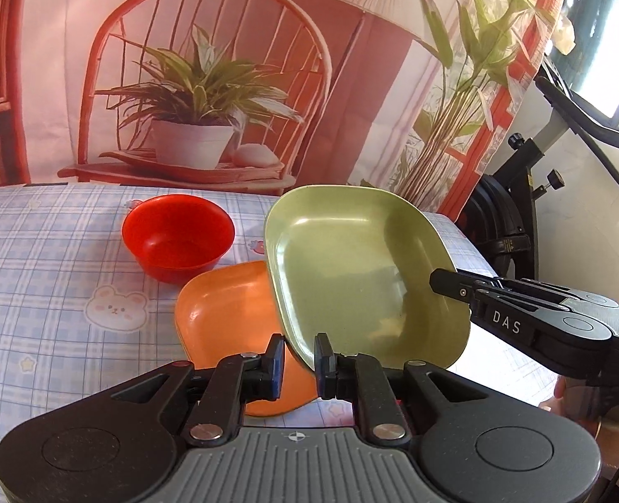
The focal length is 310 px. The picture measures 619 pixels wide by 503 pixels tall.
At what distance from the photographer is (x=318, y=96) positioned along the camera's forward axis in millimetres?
494

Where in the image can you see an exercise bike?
(523, 202)

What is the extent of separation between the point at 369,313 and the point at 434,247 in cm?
7.6

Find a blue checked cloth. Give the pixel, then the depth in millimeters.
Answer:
[46,277], 241 millimeters

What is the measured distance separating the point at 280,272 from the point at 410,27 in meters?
0.515

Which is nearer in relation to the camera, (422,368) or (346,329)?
(422,368)

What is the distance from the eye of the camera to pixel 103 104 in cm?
37.4

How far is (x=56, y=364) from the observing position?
0.189 metres

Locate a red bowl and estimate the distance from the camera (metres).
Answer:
[177, 235], 0.338 metres

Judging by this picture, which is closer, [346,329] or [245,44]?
[346,329]

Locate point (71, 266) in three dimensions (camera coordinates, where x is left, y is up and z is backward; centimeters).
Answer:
(25.8, -1.3, -26.4)

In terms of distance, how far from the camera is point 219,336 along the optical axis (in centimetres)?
26.7

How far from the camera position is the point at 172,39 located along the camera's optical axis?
1.133 ft

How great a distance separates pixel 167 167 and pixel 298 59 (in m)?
0.293

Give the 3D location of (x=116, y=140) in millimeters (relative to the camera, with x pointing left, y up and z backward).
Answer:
(324, 194, -429)

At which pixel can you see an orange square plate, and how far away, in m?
[229, 314], 0.286 m

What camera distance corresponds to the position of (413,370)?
8.8cm

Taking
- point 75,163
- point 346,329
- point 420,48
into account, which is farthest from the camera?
point 420,48

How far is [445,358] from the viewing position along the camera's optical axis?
177mm

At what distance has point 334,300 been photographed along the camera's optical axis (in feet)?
0.629

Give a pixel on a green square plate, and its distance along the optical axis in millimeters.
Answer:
(361, 273), 210 millimeters

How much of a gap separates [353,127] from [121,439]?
60.3 cm
